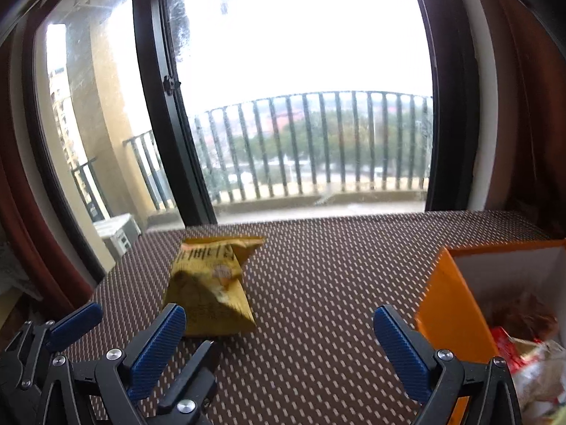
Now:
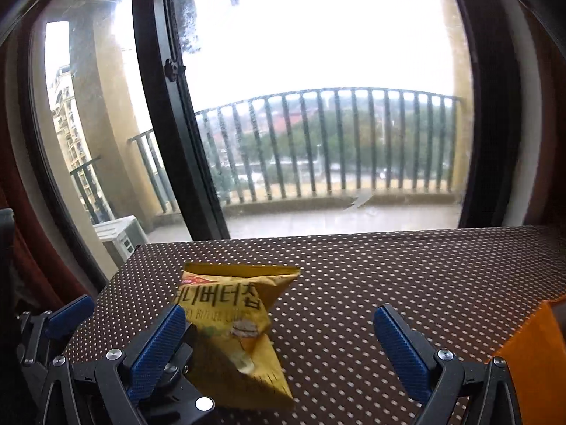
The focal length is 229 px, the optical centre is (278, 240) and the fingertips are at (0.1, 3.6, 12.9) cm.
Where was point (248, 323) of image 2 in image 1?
[225, 268]
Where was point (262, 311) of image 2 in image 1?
[235, 262]
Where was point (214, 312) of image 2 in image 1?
[202, 263]
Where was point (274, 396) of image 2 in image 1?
[241, 320]
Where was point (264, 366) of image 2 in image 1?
[235, 298]
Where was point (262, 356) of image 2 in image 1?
[234, 291]
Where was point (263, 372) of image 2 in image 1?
[234, 302]
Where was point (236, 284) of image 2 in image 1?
[218, 244]
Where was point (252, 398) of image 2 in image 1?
[225, 323]
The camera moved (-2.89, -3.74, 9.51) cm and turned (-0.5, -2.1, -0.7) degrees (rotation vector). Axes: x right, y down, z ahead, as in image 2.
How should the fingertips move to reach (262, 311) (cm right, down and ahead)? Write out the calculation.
Same point in image 1: (235, 262)
Lens distortion: small
With the camera's turn undone = (235, 262) rotated by (0.5, 2.1, 0.7) degrees = (243, 259)
Parallax in y = 259 − 311 = -52 px
Pixels from centre = 259 − 240 = 19 px
Depth = (focal length × move down − pixels from centre × move ahead) ÷ parallax = (229 × (-3.74) − 19 × 9.51) ÷ (-52) = (-856.46 − 180.69) ÷ (-52) = -1037.15 ÷ (-52) = 19.9 cm
Right of the camera ≈ -1.4 cm
Down from the camera ≈ 6.4 cm
Offset = (right, down, depth) − fingertips = (-1.4, 6.4, 19.9) − (0.1, 3.6, 12.9) = (-1.5, 2.8, 7.0) cm
Would the fingertips close on that exact spot? no
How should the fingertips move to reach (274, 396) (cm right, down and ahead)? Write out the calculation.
Same point in image 1: (241, 320)
Lens distortion: too large to triangulate
Depth by eye ≈ 14.8 cm
Right of the camera ≈ -0.3 cm
Down from the camera ≈ 12.1 cm
Offset = (right, down, depth) − fingertips = (-0.3, 12.1, 14.8) − (0.1, 3.6, 12.9) = (-0.4, 8.5, 1.9) cm
Would the fingertips close on that exact spot? no
